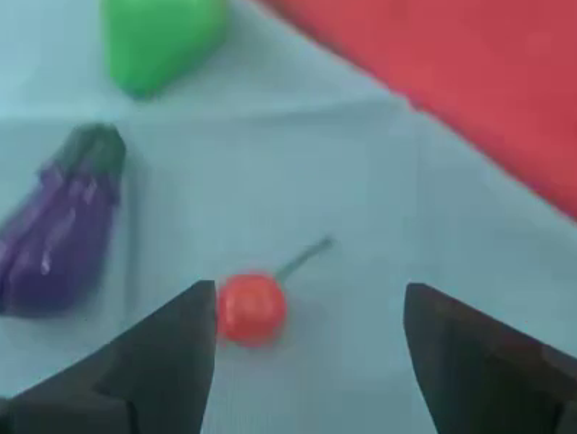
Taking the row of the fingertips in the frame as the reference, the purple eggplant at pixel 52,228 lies above it.
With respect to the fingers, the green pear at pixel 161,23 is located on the left.
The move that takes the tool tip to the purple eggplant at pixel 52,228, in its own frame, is 8.0 cm left, 0.4 cm up and 4.4 cm forward.
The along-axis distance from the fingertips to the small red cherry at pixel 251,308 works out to 3.6 cm.
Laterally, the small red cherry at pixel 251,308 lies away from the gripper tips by 1.7 cm left.
